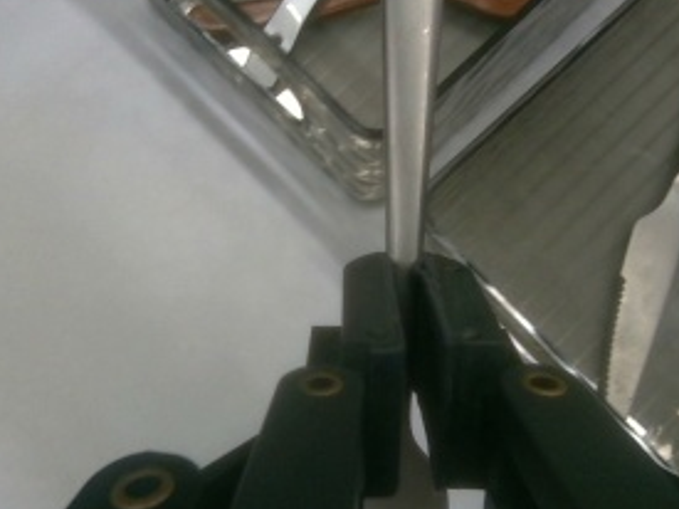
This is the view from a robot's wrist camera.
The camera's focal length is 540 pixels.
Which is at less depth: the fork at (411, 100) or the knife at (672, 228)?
the fork
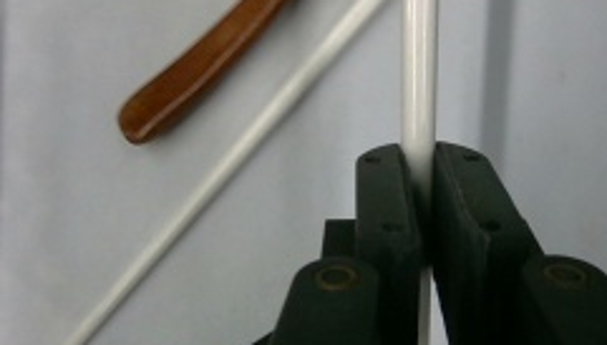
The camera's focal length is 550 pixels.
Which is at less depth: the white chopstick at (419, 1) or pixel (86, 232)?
the white chopstick at (419, 1)
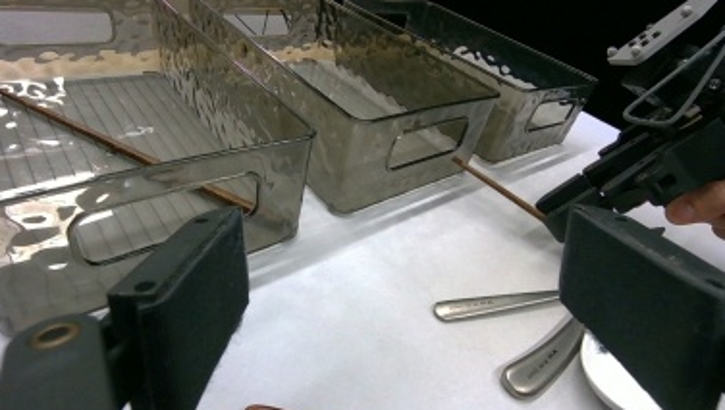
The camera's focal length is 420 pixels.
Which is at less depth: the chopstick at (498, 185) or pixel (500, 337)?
pixel (500, 337)
